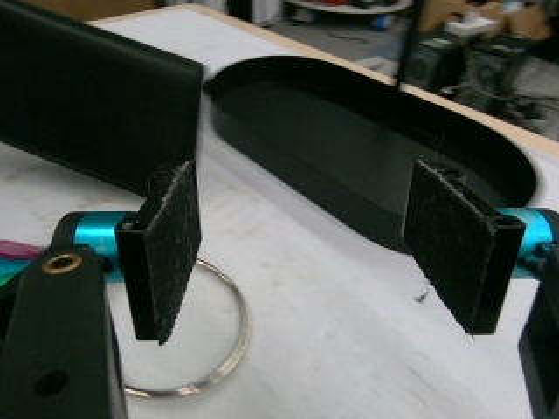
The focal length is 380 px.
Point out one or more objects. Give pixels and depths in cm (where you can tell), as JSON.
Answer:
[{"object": "ring", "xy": [217, 348]}, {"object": "slab", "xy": [51, 86], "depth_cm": 23.2}]

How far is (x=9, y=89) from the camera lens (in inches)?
9.25

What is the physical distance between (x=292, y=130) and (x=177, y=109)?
14.4 centimetres

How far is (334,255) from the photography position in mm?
241

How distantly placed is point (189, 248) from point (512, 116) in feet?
6.617

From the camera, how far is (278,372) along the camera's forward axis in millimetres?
184

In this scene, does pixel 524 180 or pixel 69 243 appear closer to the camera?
pixel 69 243

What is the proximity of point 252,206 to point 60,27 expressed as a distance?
0.525ft

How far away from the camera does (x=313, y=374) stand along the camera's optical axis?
18.4cm

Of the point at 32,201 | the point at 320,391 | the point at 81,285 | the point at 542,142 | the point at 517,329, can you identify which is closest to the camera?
the point at 81,285

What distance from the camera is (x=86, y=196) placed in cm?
27.2

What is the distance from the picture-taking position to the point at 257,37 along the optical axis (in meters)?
0.547

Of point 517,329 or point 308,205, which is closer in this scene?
point 517,329

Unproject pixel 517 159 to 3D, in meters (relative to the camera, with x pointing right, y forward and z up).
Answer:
(0.181, 0.290, 0.038)

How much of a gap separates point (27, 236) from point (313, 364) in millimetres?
196

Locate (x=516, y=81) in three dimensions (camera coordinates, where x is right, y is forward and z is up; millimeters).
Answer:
(1000, 1612, 544)

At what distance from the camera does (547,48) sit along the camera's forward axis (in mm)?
2249

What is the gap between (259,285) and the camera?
221mm
